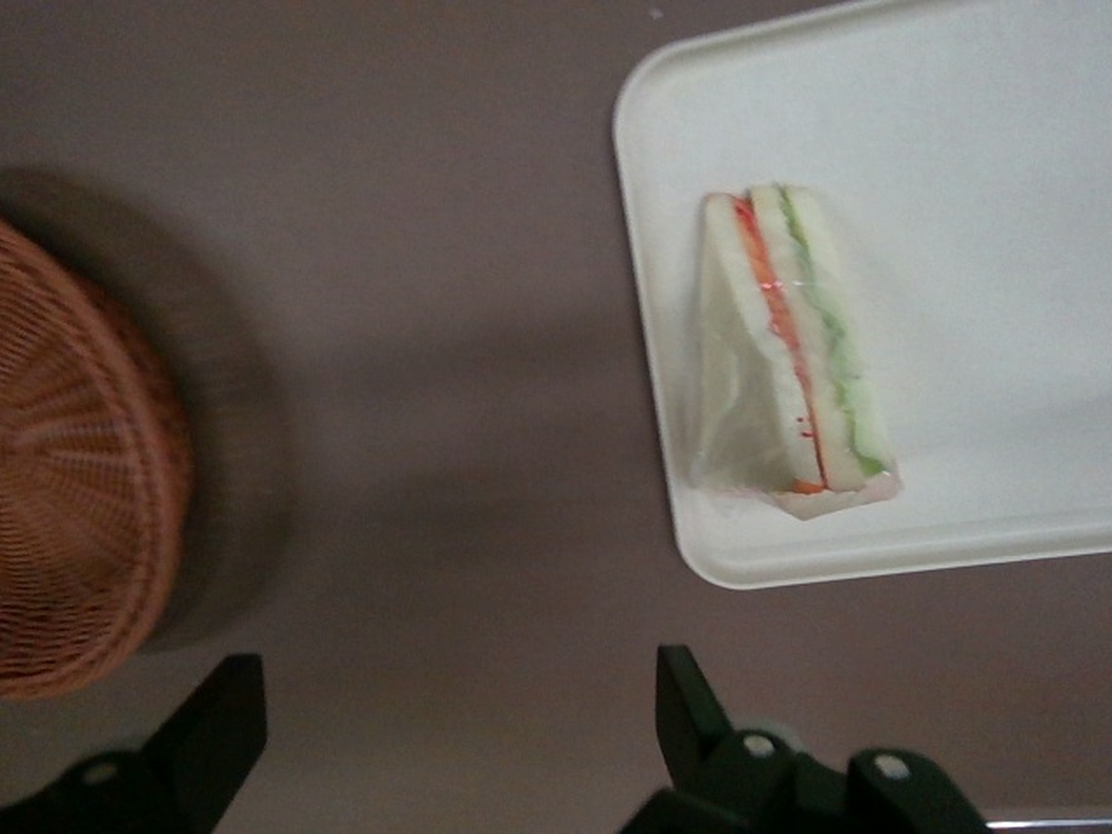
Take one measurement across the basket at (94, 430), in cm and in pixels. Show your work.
True size ≈ 21.4 cm
Opposite edges: (96, 287), (96, 678)
Apparent size = 678 − 287 = 391 px
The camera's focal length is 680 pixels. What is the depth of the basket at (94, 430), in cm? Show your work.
Distance from the camera = focal length × true size / apparent size = 680 × 21.4 / 391 = 37.2 cm
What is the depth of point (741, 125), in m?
0.307
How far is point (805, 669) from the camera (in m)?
0.383
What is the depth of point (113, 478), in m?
0.387
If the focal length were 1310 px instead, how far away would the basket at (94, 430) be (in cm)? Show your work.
Distance from the camera = focal length × true size / apparent size = 1310 × 21.4 / 391 = 71.7 cm
